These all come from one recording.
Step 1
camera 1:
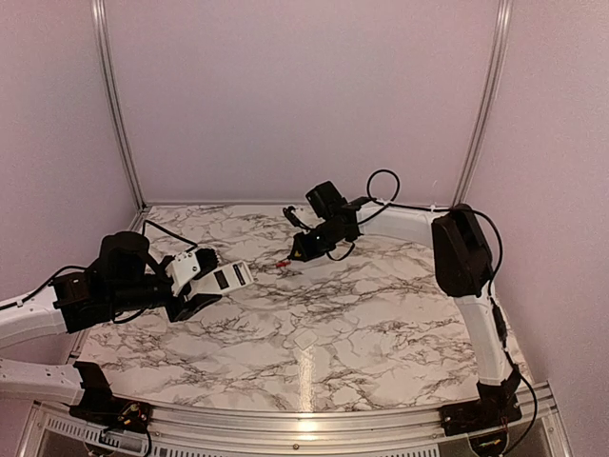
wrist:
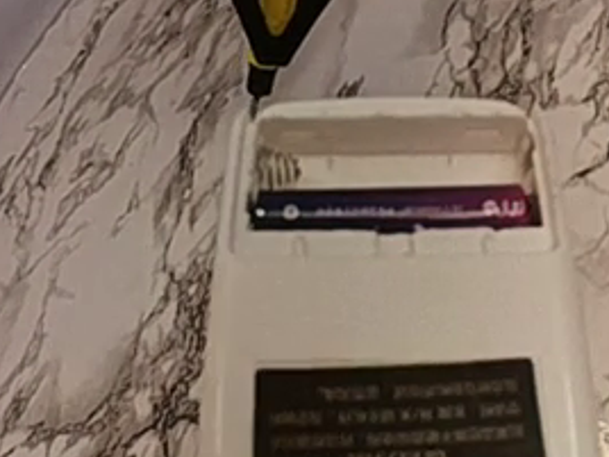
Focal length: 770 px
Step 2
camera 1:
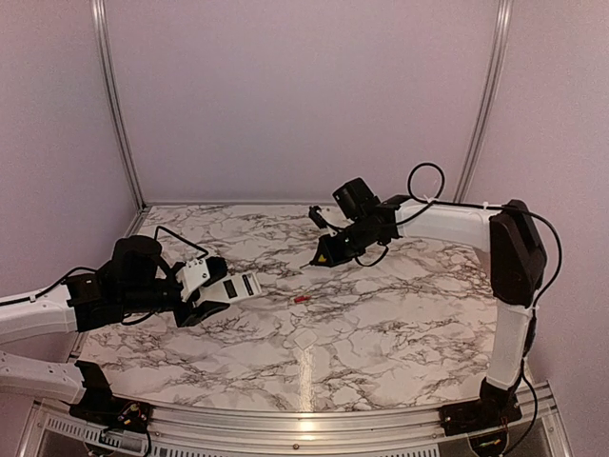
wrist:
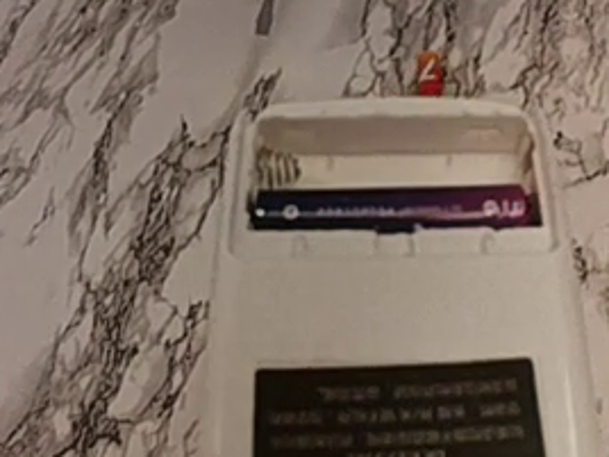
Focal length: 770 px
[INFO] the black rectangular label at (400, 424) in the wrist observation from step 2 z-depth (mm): 96
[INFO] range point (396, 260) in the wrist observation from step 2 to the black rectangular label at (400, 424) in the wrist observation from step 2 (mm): 25
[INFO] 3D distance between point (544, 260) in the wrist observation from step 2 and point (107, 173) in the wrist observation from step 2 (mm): 330
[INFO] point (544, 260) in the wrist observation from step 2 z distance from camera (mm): 107
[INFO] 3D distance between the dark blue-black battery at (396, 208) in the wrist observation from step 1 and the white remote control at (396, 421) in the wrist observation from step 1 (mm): 36
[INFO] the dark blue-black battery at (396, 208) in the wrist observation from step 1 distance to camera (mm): 119
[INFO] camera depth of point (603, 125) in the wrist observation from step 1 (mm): 316
